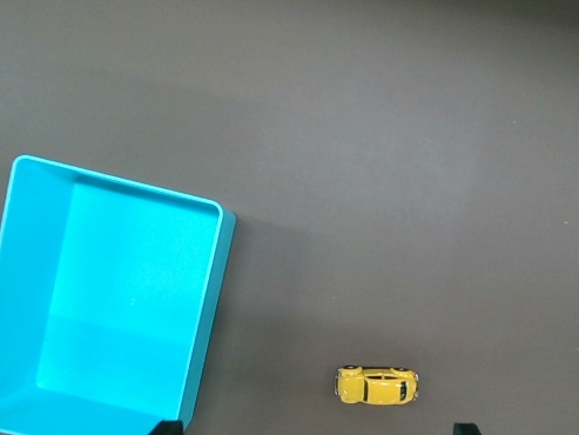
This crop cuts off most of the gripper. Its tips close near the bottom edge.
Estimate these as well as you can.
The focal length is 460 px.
Ignoring sideways offset, the car @ <376, 385> is ahead of the fingertips along the gripper's axis by 40.0 cm.
The lateral move that lines the hand up with the car @ <376, 385> is 4.4 cm to the right.
